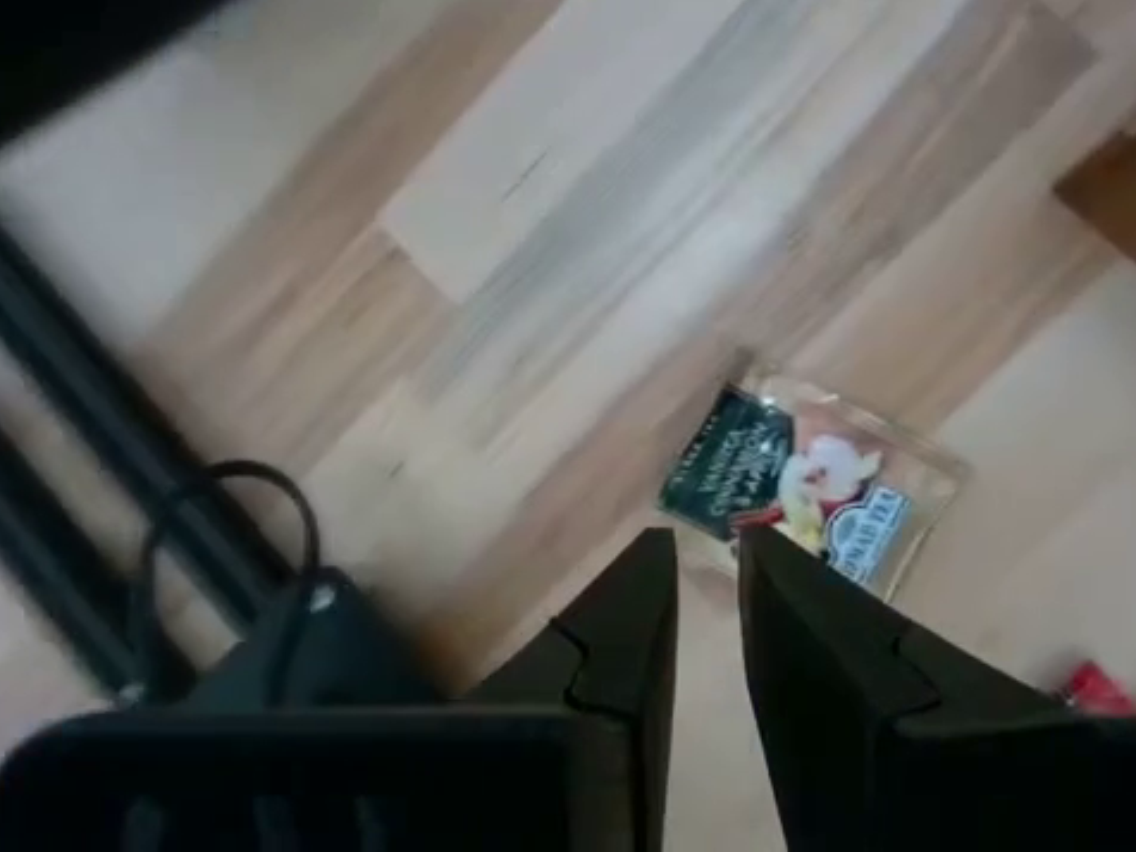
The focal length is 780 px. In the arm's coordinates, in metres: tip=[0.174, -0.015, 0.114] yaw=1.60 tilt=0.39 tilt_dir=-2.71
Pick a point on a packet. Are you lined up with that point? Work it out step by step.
Packet: at (795, 466)
Spot straight below the gripper: (741, 498)
Error right in the picture ≈ 0.016 m
Error up in the picture ≈ 0.010 m
Picture right, in the arm's axes = (cos(yaw), sin(yaw)) = (cos(1.60), sin(1.60)) = (-0.029, 1.000)
Picture up, in the arm's axes = (-sin(yaw), cos(yaw)) = (-1.000, -0.029)
Move = error right · picture right + error up · picture up = 0.016 · (-0.029, 1.000) + 0.010 · (-1.000, -0.029) = (-0.010, 0.016) m
New position = tip + move = (0.174, -0.015) + (-0.010, 0.016) = (0.164, 0.001) m
Distance to move = √((-0.010)² + 0.016²) = 0.019 m
Lined up (within 0.02 m)? 0.019 < 0.02, so yes
